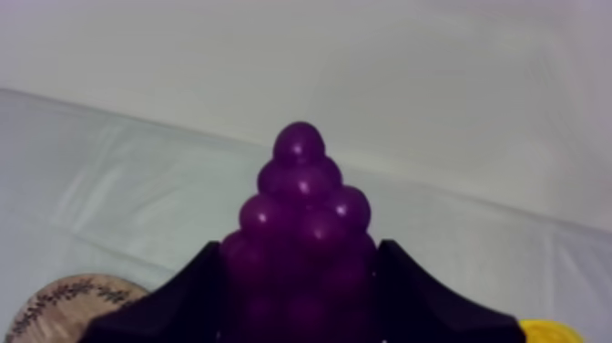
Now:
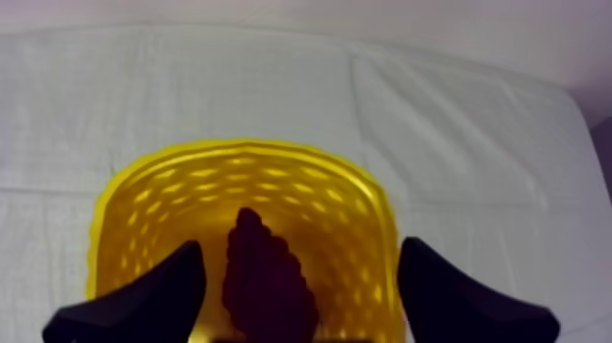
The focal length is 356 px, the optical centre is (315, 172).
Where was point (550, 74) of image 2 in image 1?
out of view
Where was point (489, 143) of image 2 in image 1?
out of view
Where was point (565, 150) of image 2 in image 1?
out of view
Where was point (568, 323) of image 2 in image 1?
out of view
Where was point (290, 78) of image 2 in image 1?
[534, 249]
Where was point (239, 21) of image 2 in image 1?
[506, 196]
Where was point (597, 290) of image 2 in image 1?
out of view
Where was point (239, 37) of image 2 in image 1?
[504, 209]
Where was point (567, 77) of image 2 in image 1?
out of view
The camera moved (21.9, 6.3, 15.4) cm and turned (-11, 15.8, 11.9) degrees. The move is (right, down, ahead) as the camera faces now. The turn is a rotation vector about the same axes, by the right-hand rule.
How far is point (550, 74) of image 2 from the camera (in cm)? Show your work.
Same point in image 1: out of view, so can't triangulate
Depth by eye ≈ 47.6 cm
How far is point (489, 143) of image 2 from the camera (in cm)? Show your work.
Same point in image 1: out of view, so can't triangulate
Depth by eye ≈ 40.2 cm
